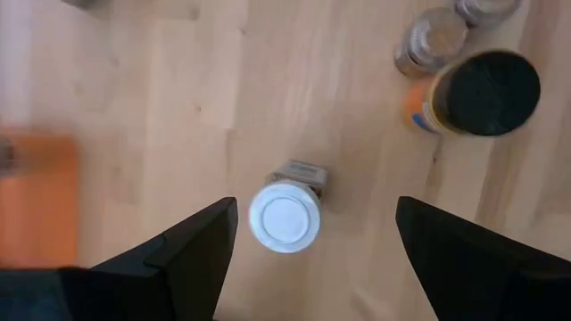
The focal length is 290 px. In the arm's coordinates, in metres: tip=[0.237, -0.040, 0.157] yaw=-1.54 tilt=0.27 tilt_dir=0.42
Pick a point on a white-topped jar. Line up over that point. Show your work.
White-topped jar: at (284, 217)
Where the gripper would land: (317, 170)
Error right in the image ~ -0.020 m
Error up in the image ~ -0.020 m
Image right, in the arm's axes = (cos(yaw), sin(yaw)) = (cos(-1.54), sin(-1.54)) = (0.031, -1.000)
Image up, in the arm's axes = (-sin(yaw), cos(yaw)) = (1.000, 0.031)
Move = error right * image right + error up * image up = -0.020 * (0.031, -1.000) + (-0.020) * (1.000, 0.031) = (-0.021, 0.019) m
Target = tip + move = (0.237, -0.040) + (-0.021, 0.019) = (0.216, -0.021) m
Distance to move = sqrt((-0.021)**2 + 0.019**2) = 0.028 m
Lined up before moving (within 0.02 m)? 0.028 >= 0.02, so no
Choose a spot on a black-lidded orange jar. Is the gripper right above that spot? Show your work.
Black-lidded orange jar: at (486, 89)
Where the gripper would land: (317, 170)
Error right in the image ~ 0.087 m
Error up in the image ~ 0.052 m
Image right, in the arm's axes = (cos(yaw), sin(yaw)) = (cos(-1.54), sin(-1.54)) = (0.031, -1.000)
Image up, in the arm's axes = (-sin(yaw), cos(yaw)) = (1.000, 0.031)
Move = error right * image right + error up * image up = 0.087 * (0.031, -1.000) + 0.052 * (1.000, 0.031) = (0.055, -0.085) m
Target = tip + move = (0.237, -0.040) + (0.055, -0.085) = (0.292, -0.125) m
Distance to move = sqrt(0.055**2 + (-0.085)**2) = 0.101 m
Lined up (within 0.02 m)? 0.101 >= 0.02, so no
